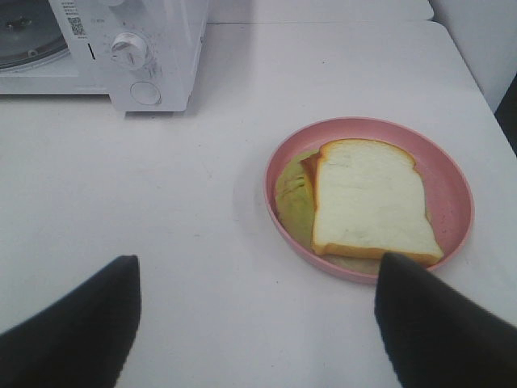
side-to-side offset of the round salmon-pink plate at [452, 173] from fingertips

Right: 214 millimeters.

can u tell if the sandwich at [367, 198] is left or right of gripper

Right.

Give the along-axis distance from the fingertip plane to the sandwich at [367, 198].

Approx. 244 millimeters.

